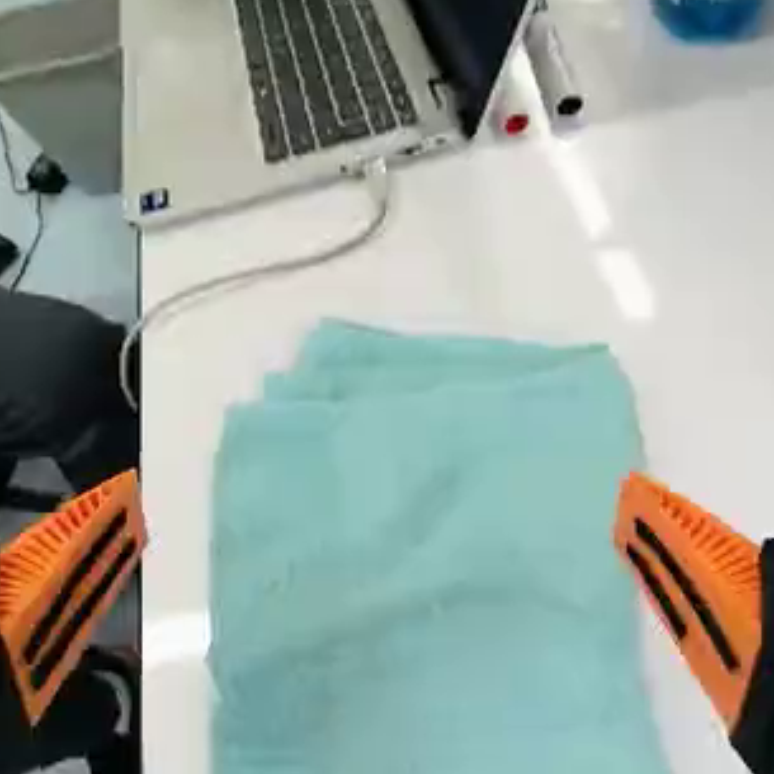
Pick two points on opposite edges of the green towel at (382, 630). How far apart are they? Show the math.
True span ≈ 16.8 cm
Endpoints: (214, 630), (638, 630)
Apparent span = 638 - 214 = 424 px
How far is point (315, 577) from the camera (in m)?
0.249
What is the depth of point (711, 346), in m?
0.298
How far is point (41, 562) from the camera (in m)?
0.137
